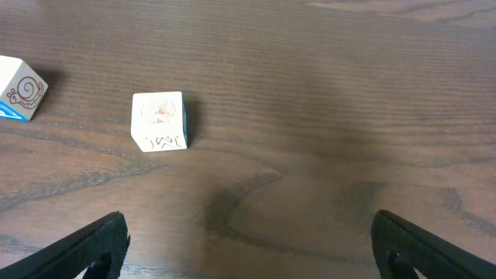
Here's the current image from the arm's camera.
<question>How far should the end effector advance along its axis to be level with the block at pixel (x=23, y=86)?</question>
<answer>Around 8.6 cm to go.</answer>
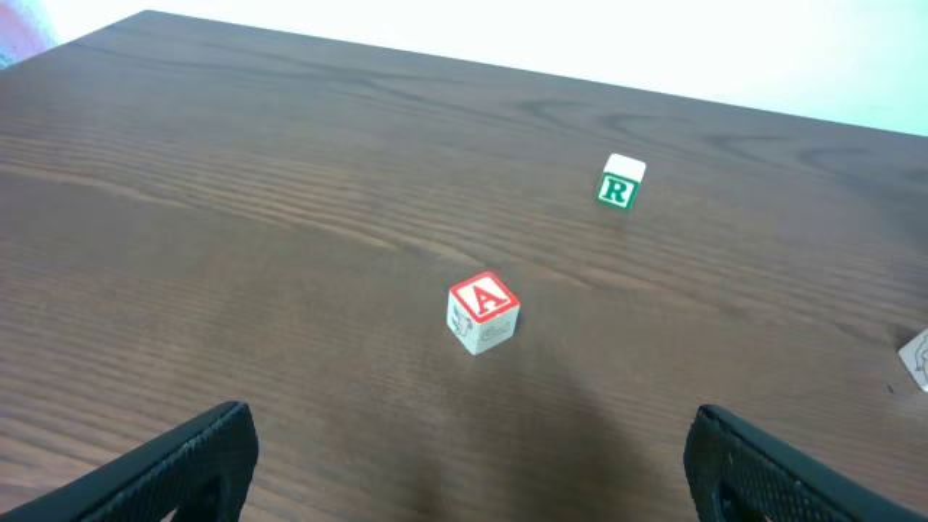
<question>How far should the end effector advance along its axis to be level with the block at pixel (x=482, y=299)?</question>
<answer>Around 15.7 cm to go.</answer>
